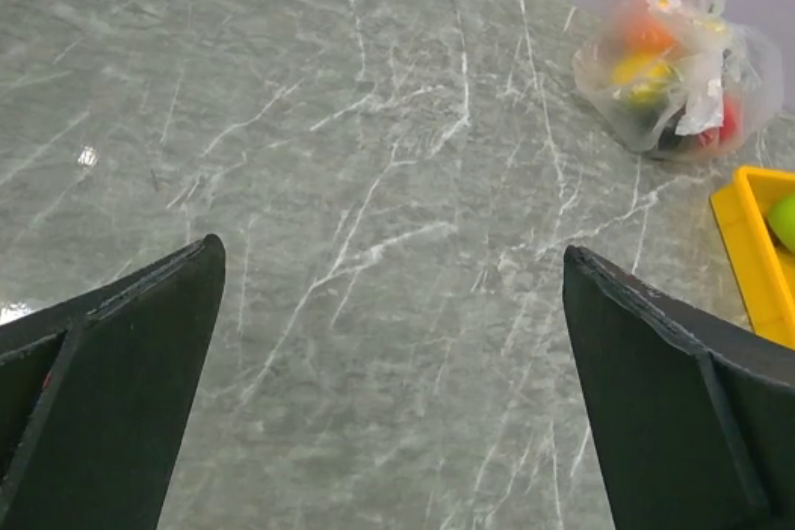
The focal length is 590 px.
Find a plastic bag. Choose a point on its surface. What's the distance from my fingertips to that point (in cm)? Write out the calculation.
Where the fingertips would meet: at (391, 255), depth: about 14.9 cm
Plastic bag: at (683, 82), depth: about 68.4 cm
Forward = object depth - fingertip depth = 68.4 - 14.9 = 53.5 cm
Right of the fingertips: about 31.8 cm
Down from the fingertips: about -13.7 cm
Distance = sqrt(forward^2 + right^2 + down^2) = sqrt(53.5^2 + 31.8^2 + (-13.7)^2) = 63.7 cm
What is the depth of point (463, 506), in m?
0.468
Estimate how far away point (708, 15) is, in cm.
71.5
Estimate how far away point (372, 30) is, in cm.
64.0
